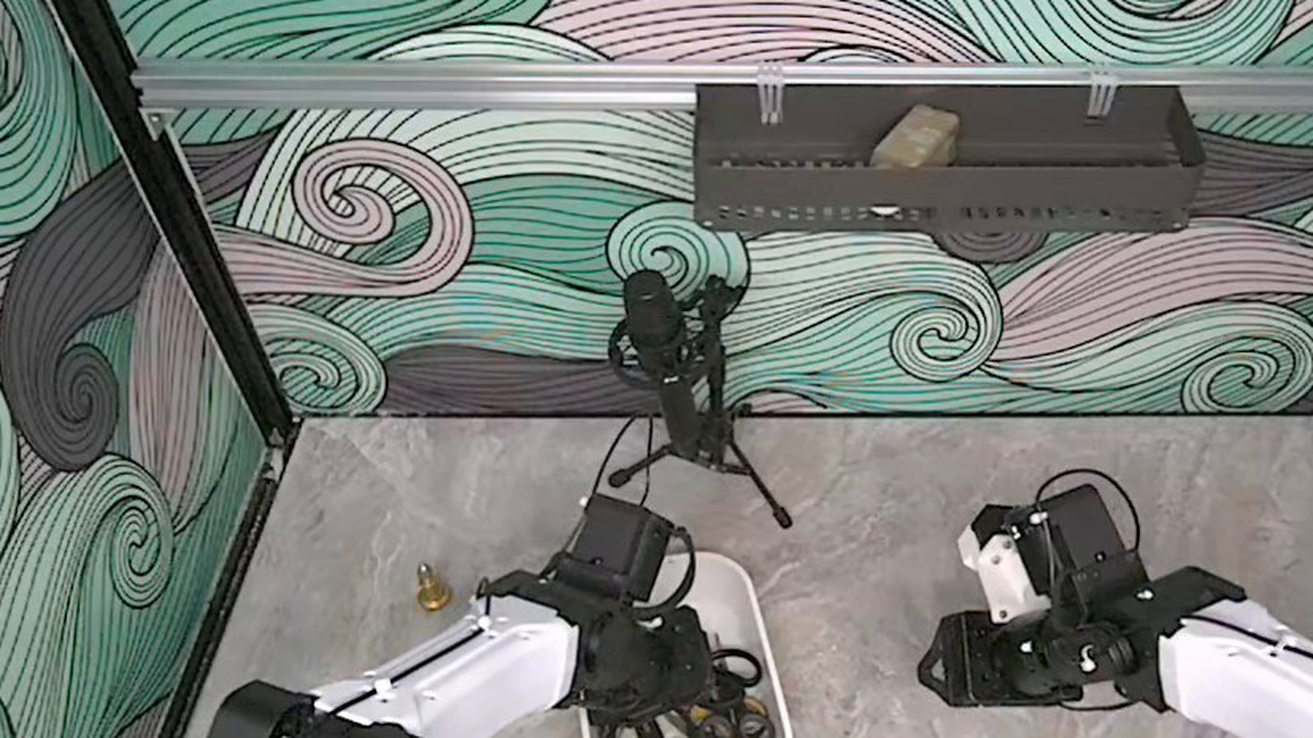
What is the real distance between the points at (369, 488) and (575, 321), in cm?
27.2
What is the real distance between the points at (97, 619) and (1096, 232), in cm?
96.0
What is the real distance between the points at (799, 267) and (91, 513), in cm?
66.3
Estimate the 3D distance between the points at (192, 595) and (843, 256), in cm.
71.2
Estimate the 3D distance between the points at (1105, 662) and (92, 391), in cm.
82.7
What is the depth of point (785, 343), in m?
1.21
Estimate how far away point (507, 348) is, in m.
1.23
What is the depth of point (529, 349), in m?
1.23
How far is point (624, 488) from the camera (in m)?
1.18
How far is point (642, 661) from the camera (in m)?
0.81
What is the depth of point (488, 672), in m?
0.60
